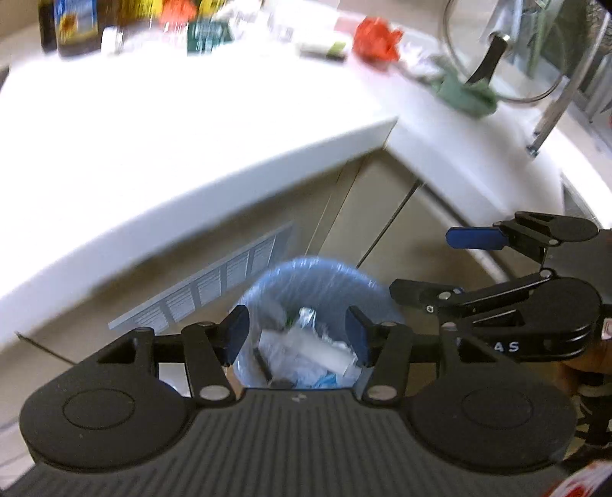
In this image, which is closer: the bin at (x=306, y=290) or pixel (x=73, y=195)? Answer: pixel (x=73, y=195)
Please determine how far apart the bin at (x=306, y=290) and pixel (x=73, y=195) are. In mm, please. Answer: ~372 millimetres
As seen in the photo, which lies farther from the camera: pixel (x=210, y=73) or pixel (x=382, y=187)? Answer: pixel (x=382, y=187)
